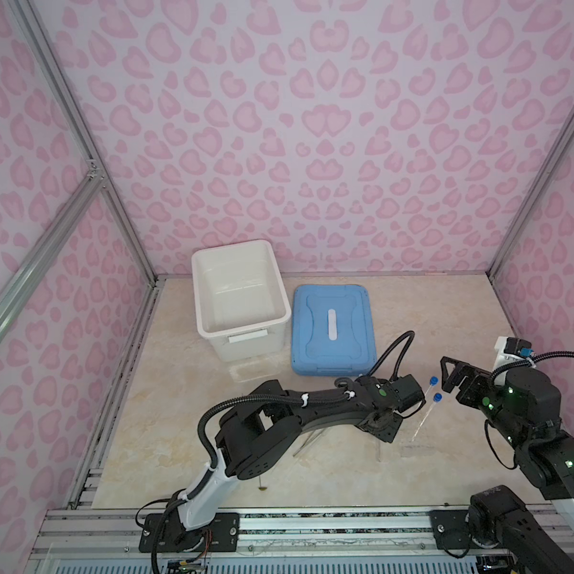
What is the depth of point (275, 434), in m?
0.492
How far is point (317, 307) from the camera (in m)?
1.131
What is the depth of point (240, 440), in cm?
51.7
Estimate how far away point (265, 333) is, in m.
0.880
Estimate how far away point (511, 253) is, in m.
1.171
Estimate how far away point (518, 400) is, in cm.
52.2
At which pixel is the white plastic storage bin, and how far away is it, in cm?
(241, 303), 115.8 cm
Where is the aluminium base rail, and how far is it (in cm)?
(395, 534), 76.0 cm
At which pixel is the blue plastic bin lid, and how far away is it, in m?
(331, 325), 1.079 m
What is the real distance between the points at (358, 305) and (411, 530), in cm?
60.6
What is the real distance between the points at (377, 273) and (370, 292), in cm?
10.1
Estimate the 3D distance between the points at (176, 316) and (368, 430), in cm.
68.1
